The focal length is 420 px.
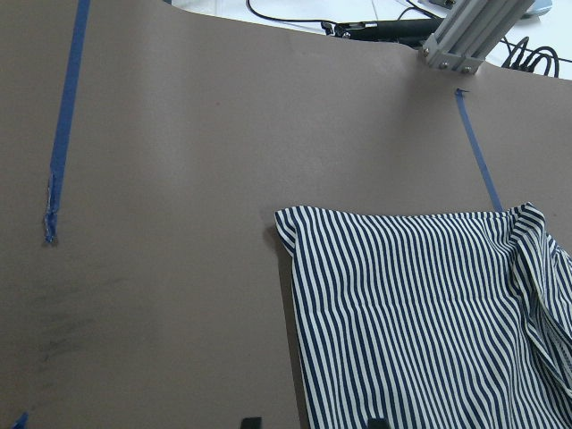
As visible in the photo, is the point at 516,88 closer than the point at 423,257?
No

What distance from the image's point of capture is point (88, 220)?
29.8cm

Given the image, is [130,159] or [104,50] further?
[104,50]

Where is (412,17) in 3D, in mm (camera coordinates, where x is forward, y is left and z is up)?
(722, -219, 347)

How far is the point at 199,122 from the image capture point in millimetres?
364

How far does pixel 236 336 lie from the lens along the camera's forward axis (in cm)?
29.1

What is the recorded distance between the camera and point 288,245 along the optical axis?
1.092 feet

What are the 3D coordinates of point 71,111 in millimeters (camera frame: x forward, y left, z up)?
(333, 172, 85)

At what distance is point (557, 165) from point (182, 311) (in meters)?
0.446

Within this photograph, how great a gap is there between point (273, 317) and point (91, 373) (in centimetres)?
12.3

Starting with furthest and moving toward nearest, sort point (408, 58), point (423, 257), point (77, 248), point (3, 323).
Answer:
point (408, 58), point (423, 257), point (77, 248), point (3, 323)

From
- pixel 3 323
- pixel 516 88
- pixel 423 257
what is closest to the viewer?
pixel 3 323

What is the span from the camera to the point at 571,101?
1.793ft

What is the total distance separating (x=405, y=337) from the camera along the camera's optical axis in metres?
0.324

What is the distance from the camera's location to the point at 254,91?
398 mm

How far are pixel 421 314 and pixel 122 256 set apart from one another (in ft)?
0.773

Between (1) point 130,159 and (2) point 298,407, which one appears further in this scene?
(1) point 130,159

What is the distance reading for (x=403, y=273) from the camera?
1.140 ft

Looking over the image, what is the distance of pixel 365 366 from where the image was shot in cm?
30.4

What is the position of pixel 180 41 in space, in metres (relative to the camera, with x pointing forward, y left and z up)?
(0.400, 0.102, 0.169)

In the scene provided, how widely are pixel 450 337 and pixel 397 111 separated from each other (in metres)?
0.236

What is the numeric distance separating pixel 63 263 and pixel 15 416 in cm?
9.4

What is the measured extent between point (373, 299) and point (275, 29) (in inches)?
11.93
